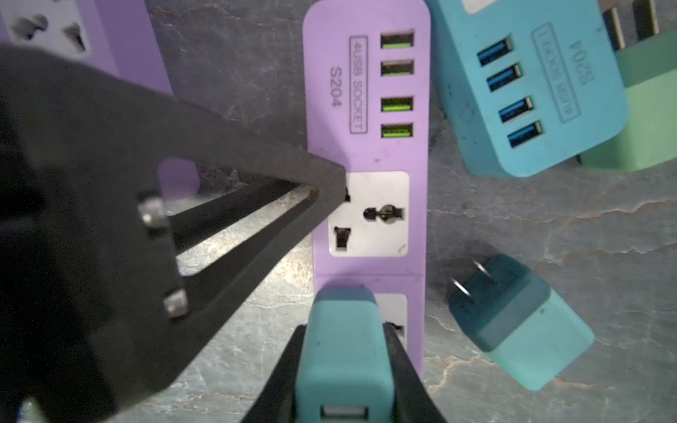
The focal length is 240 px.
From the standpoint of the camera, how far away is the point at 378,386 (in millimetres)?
60

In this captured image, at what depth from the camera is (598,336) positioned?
131 mm

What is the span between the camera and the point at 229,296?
6.6 centimetres

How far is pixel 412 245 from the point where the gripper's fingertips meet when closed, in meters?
0.046

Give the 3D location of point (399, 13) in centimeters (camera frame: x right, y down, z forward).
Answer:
(2.2, -6.7, 8.9)

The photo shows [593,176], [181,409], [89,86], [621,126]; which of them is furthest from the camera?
[181,409]

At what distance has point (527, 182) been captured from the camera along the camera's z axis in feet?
0.401

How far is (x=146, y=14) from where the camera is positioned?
4.82 inches

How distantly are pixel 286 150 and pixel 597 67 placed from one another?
115mm

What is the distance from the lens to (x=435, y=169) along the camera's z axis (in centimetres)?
12.4

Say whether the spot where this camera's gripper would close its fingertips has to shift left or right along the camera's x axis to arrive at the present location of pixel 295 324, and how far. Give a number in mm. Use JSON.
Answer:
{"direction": "left", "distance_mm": 26}

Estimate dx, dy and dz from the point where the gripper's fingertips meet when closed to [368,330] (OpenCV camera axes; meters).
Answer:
(0.009, -0.013, -0.019)

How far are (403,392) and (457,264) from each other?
0.085m

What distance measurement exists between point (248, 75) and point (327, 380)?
0.431ft

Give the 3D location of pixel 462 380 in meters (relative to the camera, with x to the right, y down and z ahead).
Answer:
(0.071, 0.097, 0.139)

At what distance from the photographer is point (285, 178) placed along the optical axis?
74 mm

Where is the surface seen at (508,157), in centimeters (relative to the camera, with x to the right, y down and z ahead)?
(6.5, -1.7, 9.2)

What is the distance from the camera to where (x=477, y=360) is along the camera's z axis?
0.137 meters

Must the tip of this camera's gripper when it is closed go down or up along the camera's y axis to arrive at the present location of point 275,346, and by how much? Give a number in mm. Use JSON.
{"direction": "down", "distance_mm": 31}

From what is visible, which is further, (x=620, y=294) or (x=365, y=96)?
(x=620, y=294)

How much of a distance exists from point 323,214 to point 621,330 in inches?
6.90

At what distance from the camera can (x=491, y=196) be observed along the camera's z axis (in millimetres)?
124

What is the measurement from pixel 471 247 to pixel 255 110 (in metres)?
0.135

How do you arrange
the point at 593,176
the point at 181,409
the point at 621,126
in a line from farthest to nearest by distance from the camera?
1. the point at 181,409
2. the point at 593,176
3. the point at 621,126

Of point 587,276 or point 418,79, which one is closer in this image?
point 418,79

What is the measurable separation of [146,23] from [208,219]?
10.3 centimetres

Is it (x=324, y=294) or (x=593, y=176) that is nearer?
(x=324, y=294)
